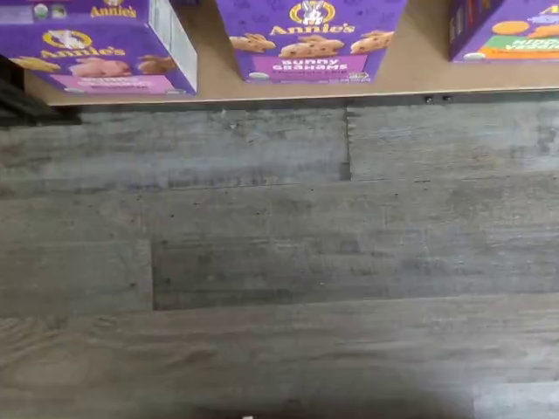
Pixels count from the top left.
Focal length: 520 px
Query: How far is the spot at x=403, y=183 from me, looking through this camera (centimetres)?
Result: 62.4
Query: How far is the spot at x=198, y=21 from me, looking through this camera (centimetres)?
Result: 57.1
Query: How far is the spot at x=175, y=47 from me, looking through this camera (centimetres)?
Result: 45.6
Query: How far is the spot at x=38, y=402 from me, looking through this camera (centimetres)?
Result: 62.0
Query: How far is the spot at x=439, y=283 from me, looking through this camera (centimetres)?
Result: 61.5
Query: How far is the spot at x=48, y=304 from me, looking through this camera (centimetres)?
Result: 62.7
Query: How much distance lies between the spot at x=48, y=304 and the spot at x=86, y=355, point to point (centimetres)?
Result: 7.6
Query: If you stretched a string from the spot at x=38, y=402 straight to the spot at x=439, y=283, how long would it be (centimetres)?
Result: 48.8
